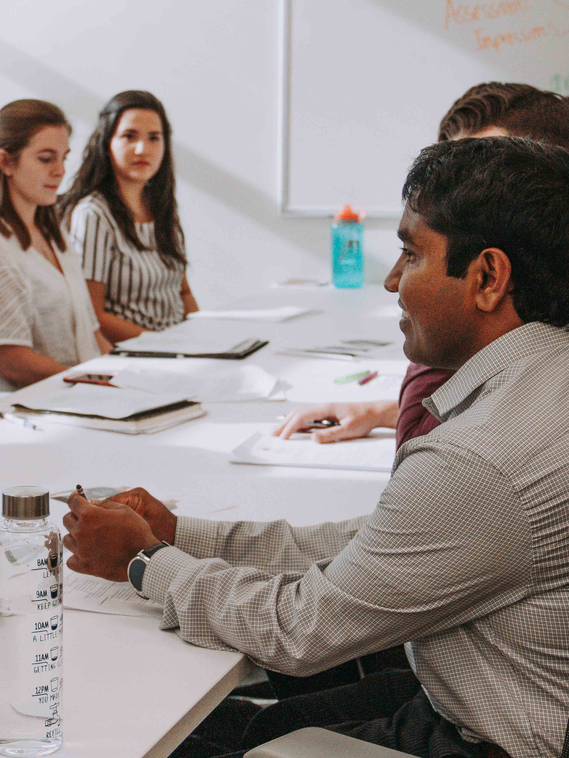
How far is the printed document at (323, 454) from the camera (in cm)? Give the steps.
Opposite edges: (234, 449), (394, 454)
Real span ≈ 28.1 cm
Span in the image = √((394 − 234)² + (454 − 449)²) = 160 px
Focal length ≈ 1000 px
Depth = focal length × real span / span in the image = 1000 × 28.1 / 160 = 175.6 cm
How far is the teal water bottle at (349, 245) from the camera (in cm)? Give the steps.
Opposite edges: (347, 203), (348, 288)
Real span ≈ 35.3 cm
Span in the image = √((348 − 347)² + (288 − 203)²) = 85 px
Depth = focal length × real span / span in the image = 1000 × 35.3 / 85 = 415.3 cm
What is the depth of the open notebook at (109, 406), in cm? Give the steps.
Opposite edges: (13, 406), (206, 413)
Real span ≈ 38.6 cm
Span in the image = √((206 − 13)² + (413 − 406)²) = 193 px
Depth = focal length × real span / span in the image = 1000 × 38.6 / 193 = 200.0 cm
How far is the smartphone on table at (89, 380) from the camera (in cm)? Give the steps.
Opposite edges: (63, 378), (111, 380)
Real span ≈ 10.9 cm
Span in the image = √((111 − 63)² + (380 − 378)²) = 48 px
Depth = focal length × real span / span in the image = 1000 × 10.9 / 48 = 227.1 cm
